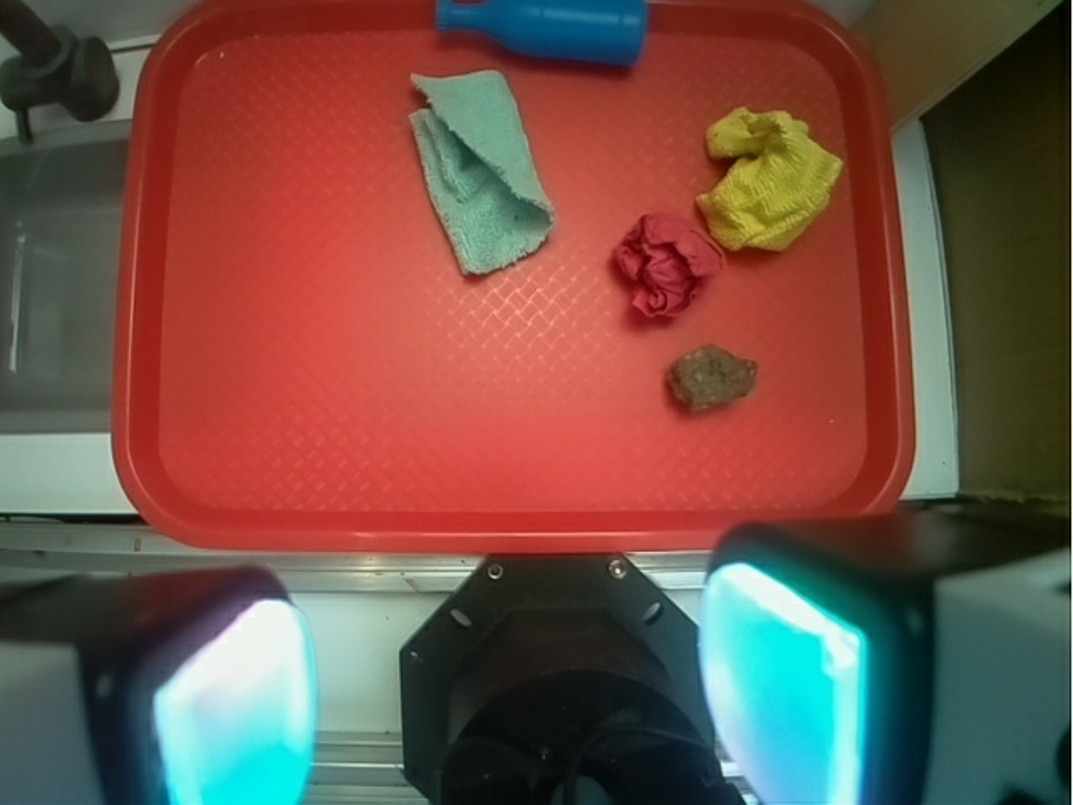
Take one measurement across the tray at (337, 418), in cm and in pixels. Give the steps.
True span ~ 41.2 cm
Opposite edges: (121, 276), (901, 276)
Span in the image = 901 - 121 = 780 px
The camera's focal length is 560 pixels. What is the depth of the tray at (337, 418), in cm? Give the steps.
Distance = focal length * true span / span in the image = 560 * 41.2 / 780 = 29.6 cm
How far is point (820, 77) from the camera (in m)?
0.307
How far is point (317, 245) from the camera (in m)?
0.291
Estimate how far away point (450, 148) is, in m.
0.281
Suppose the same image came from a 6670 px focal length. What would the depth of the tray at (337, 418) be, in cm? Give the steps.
Distance = focal length * true span / span in the image = 6670 * 41.2 / 780 = 352.3 cm
